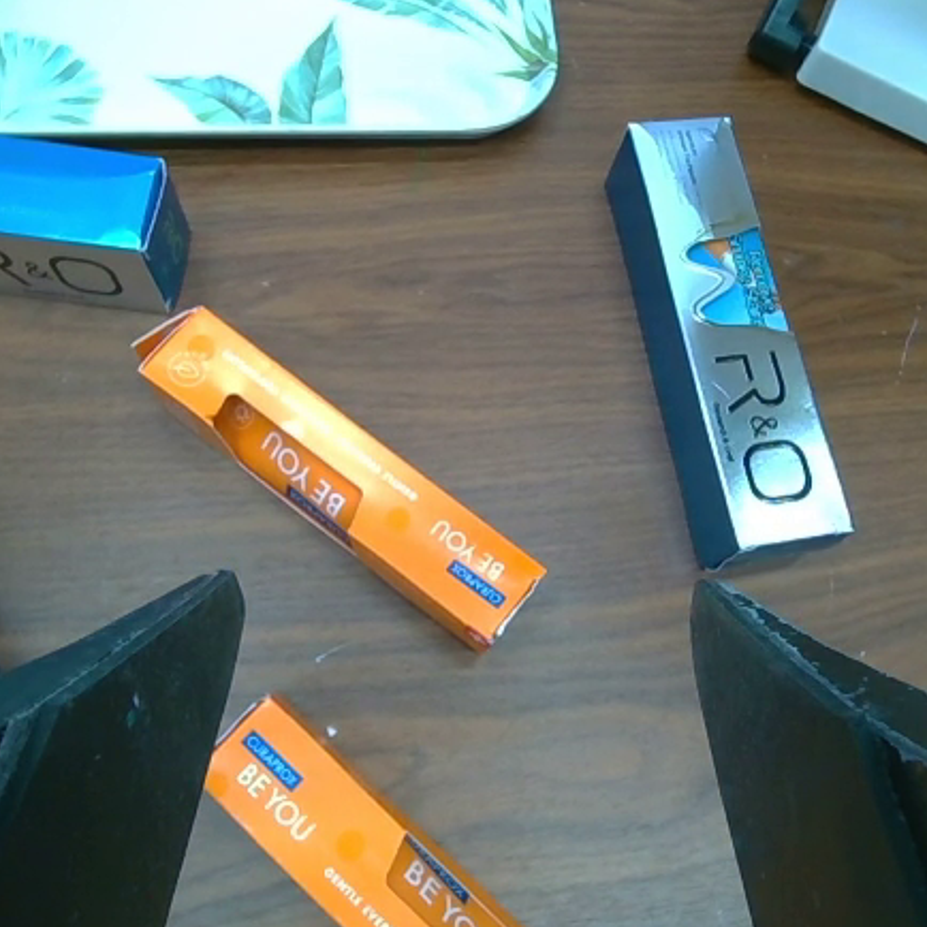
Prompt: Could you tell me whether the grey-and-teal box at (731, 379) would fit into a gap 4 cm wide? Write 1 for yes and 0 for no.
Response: 0

